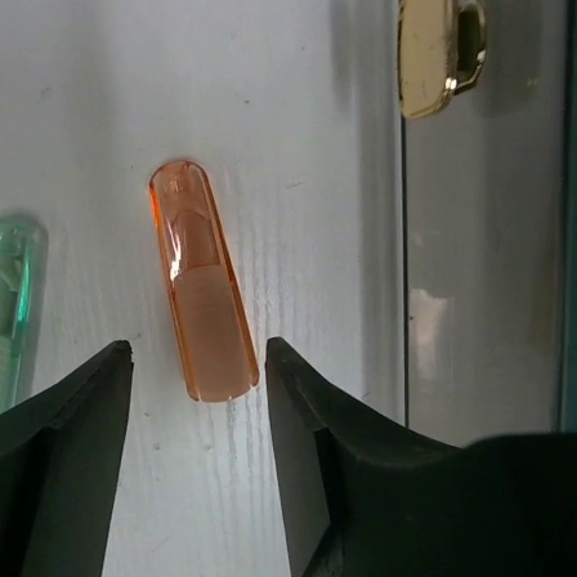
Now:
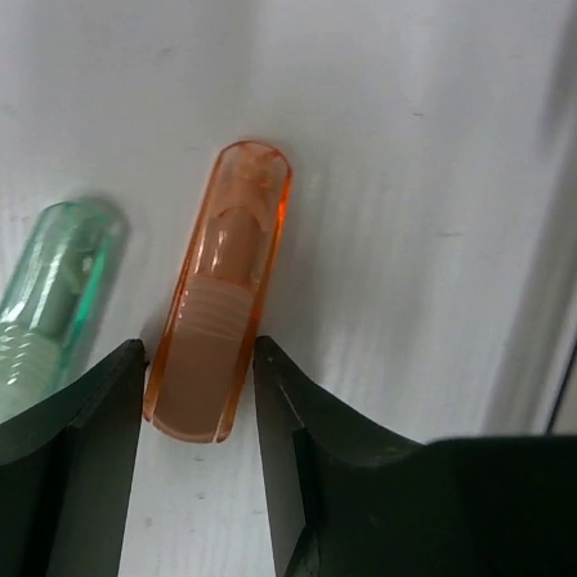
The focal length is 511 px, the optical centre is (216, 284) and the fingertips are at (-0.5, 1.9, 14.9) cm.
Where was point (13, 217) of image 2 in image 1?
out of view
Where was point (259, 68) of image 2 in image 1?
[123, 90]
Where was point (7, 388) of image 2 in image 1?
out of view
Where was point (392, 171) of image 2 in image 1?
[240, 148]
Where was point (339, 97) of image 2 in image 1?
[186, 100]
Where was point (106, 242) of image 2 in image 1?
[30, 247]
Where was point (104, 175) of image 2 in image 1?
[16, 195]
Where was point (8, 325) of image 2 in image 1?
out of view
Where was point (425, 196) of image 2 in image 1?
[269, 160]
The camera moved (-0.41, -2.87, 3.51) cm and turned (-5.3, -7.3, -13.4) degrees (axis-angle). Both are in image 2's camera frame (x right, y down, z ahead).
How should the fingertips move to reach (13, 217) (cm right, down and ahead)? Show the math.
Same point in image 1: out of view, so can't triangulate
Depth by eye ≈ 14.3 cm
Right of the camera = (x − centre x) × depth / focal length = (13 − 216) × 14.3 / 511 = -5.7 cm
Down from the camera = (y − centre y) × depth / focal length = (217 − 284) × 14.3 / 511 = -1.9 cm
Offset = (right, down, depth) − fingertips = (-5.7, -1.9, 14.3) − (-0.5, 1.9, 14.9) = (-5.2, -3.8, -0.6) cm
Between the fingers? no
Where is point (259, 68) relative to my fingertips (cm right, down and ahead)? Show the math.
Same point in image 1: (123, 90)
Lens distortion: small
Without the rotation = (123, 90) rotated by (5.3, 7.3, 13.4) degrees = (240, 27)
Parallax in y = 27 − 68 = -41 px
Pixels from centre = 27 − 284 = -257 px
Depth = (focal length × move down − pixels from centre × move ahead) / parallax = (511 × (-2.87) − (-257) × 3.51) / (-41) = (-1466.57 − (-902.07)) / (-41) = -564.5 / (-41) = 13.8 cm
Right of the camera = (x − centre x) × depth / focal length = (259 − 216) × 13.8 / 511 = 1.2 cm
Down from the camera = (y − centre y) × depth / focal length = (68 − 284) × 13.8 / 511 = -5.8 cm
Offset = (right, down, depth) − fingertips = (1.2, -5.8, 13.8) − (-0.5, 1.9, 14.9) = (1.7, -7.7, -1.1) cm
Between the fingers? no
